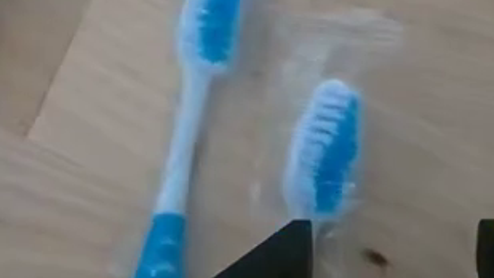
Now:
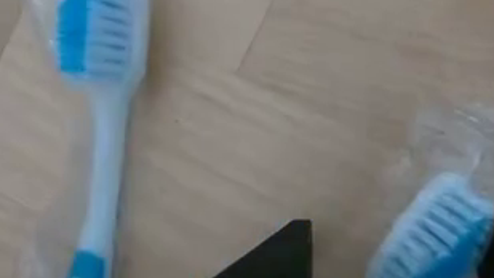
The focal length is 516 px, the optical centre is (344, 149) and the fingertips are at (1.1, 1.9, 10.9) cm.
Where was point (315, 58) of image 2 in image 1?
[358, 37]
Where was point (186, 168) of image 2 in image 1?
[242, 142]
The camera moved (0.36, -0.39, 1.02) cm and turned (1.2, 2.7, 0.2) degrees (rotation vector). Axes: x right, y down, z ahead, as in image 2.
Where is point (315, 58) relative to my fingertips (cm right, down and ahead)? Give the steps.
Same point in image 1: (358, 37)
Lens distortion: small
Corrected for the turn = (358, 37) rotated by (-1.2, -2.7, -0.2) degrees = (333, 48)
Disparity in x = 333 − 315 = 18 px
Pixels from centre = 333 − 344 = -11 px
Depth = (focal length × move right − pixels from centre × move ahead) / disparity = (516 × 0.36 − (-11) × 1.02) / 18 = (185.76 − (-11.22)) / 18 = 196.98 / 18 = 10.9 cm
Right of the camera = (x − centre x) × depth / focal length = (315 − 344) × 10.9 / 516 = -0.6 cm
Down from the camera = (y − centre y) × depth / focal length = (58 − 149) × 10.9 / 516 = -1.9 cm
From the fingertips = (right, down, depth) − fingertips = (-0.6, -1.9, 10.9) − (1.1, 1.9, 10.9) = (-1.7, -3.8, 0.0) cm
Between the fingers? no
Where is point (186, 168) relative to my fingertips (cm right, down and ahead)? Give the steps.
Same point in image 1: (242, 142)
Lens distortion: small
Corrected for the turn = (242, 142) rotated by (-1.2, -2.7, -0.2) degrees = (216, 153)
Disparity in x = 216 − 186 = 30 px
Pixels from centre = 216 − 344 = -128 px
Depth = (focal length × move right − pixels from centre × move ahead) / disparity = (516 × 0.36 − (-128) × 1.02) / 30 = (185.76 − (-130.56)) / 30 = 316.32 / 30 = 10.5 cm
Right of the camera = (x − centre x) × depth / focal length = (186 − 344) × 10.5 / 516 = -3.2 cm
Down from the camera = (y − centre y) × depth / focal length = (168 − 149) × 10.5 / 516 = 0.4 cm
From the fingertips = (right, down, depth) − fingertips = (-3.2, 0.4, 10.5) − (1.1, 1.9, 10.9) = (-4.3, -1.5, -0.4) cm
Between the fingers? maybe
